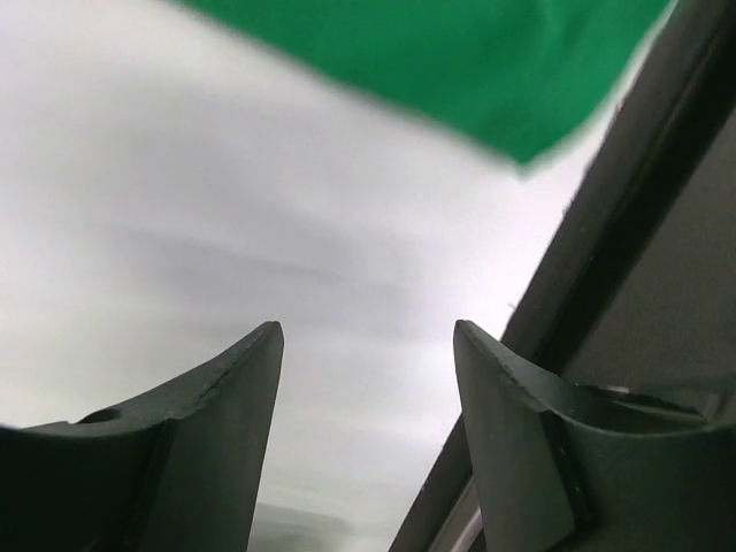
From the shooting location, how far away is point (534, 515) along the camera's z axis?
0.258 feet

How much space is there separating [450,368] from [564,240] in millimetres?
76

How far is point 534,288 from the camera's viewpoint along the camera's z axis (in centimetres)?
19.4

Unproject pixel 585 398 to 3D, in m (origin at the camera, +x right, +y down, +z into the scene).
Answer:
(0.040, 0.023, 0.083)

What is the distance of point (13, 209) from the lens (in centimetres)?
16.2

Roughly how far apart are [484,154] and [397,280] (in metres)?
0.060

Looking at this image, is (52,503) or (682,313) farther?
(682,313)

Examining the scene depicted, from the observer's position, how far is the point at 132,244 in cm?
17.1

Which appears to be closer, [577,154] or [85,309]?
[577,154]

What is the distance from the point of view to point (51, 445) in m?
0.043

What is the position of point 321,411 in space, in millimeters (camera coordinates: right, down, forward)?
(-25, 67, 220)

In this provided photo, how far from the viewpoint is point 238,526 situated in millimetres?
101

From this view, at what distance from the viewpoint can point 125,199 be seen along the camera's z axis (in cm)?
16.2

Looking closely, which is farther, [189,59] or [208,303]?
[208,303]

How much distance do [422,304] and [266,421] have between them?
0.087 metres

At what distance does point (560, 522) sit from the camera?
0.227 feet

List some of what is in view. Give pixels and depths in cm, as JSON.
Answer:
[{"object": "green hem", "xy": [460, 69], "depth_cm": 14.5}]

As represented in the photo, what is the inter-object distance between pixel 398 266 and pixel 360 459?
0.119 metres
